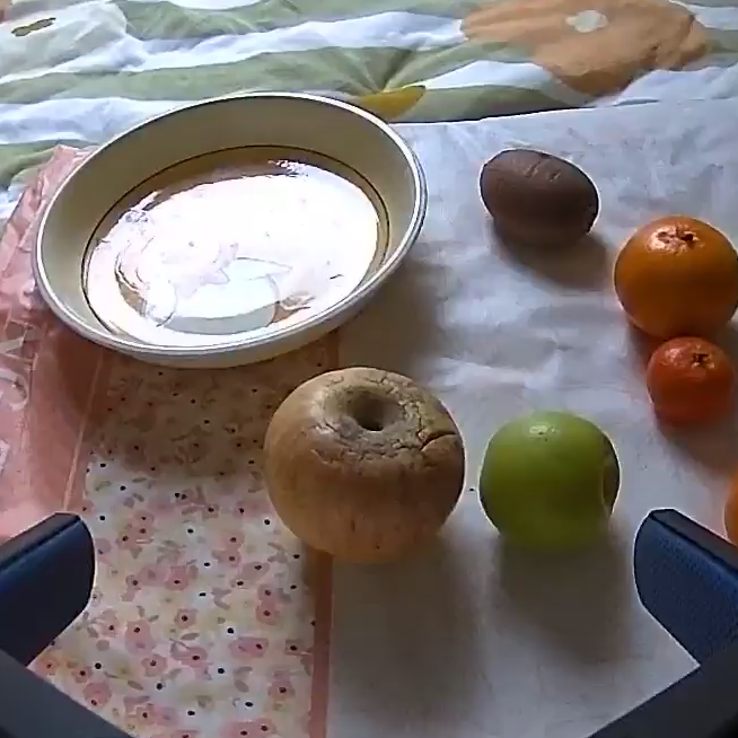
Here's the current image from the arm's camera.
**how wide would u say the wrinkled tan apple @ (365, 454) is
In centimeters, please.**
6.9 centimeters

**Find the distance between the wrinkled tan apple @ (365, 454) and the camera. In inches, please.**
10.9 inches

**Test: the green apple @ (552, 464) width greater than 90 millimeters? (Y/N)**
N

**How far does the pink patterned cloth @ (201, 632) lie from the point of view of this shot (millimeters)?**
298 millimeters

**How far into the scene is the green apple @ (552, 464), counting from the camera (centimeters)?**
28.6 centimeters

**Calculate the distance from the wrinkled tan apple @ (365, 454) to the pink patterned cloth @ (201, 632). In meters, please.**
0.097 meters

